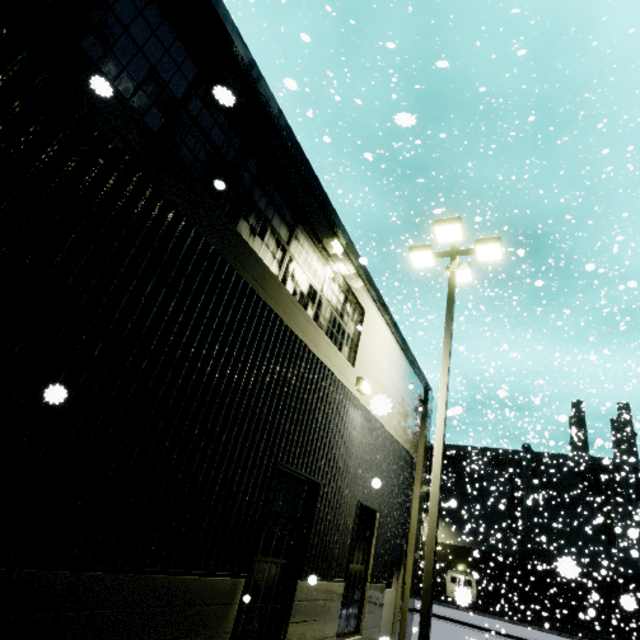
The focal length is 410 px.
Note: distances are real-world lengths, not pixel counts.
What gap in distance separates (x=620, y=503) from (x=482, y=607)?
1783cm

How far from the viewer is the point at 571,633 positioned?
26.1 metres

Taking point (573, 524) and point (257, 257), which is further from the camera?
point (573, 524)

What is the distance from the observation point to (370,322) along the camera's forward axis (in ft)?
32.3

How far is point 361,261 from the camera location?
285 inches

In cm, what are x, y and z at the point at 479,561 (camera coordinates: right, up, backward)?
(1694, -2566, -4147)

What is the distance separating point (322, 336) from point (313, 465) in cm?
230

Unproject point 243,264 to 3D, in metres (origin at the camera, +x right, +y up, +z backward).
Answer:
(-1.02, 0.76, -5.70)

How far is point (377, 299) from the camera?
1001 centimetres

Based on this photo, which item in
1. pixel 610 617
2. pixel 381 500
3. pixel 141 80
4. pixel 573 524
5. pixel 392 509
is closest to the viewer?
pixel 141 80

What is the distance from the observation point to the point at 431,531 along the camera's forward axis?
7521 millimetres

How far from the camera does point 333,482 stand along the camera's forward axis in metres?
7.82

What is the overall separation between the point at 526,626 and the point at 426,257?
99.8 ft

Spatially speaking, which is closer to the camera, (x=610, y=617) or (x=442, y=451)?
(x=442, y=451)

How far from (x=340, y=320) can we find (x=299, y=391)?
2.32 meters

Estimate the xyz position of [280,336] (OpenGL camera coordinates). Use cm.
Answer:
(-59, -27, -641)

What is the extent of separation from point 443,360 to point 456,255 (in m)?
3.14

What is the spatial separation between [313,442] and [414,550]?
23.5 feet

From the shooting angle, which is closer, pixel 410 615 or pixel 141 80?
pixel 141 80

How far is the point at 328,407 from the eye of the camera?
775 cm

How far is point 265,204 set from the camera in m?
6.45

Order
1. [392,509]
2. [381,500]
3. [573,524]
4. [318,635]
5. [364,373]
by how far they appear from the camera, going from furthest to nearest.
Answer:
[573,524] > [392,509] > [381,500] > [364,373] > [318,635]

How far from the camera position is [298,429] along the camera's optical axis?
6.76m
